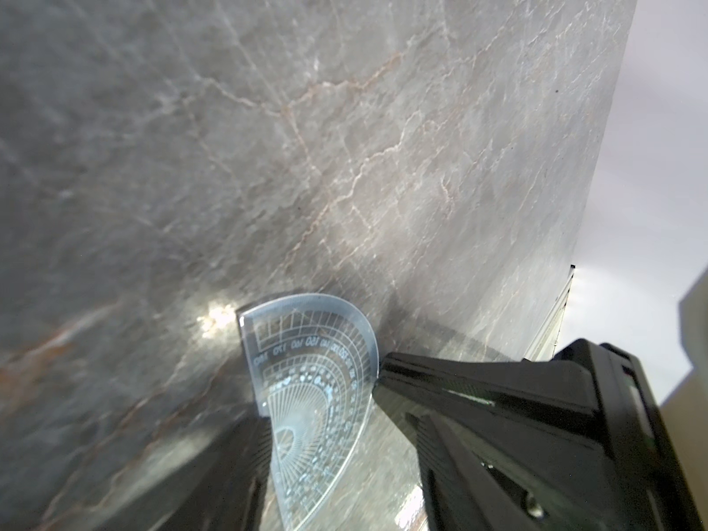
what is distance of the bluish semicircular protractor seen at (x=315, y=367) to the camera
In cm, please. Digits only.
10.7

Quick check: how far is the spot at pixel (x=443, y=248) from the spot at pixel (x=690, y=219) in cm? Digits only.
44.1

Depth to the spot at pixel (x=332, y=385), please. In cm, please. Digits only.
11.8

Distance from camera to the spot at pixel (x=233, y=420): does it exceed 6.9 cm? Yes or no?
yes

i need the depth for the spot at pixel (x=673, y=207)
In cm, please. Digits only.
39.4

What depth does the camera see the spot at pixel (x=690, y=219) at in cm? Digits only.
39.1

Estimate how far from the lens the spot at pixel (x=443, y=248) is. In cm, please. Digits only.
15.4

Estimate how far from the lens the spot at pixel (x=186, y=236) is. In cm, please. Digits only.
6.5

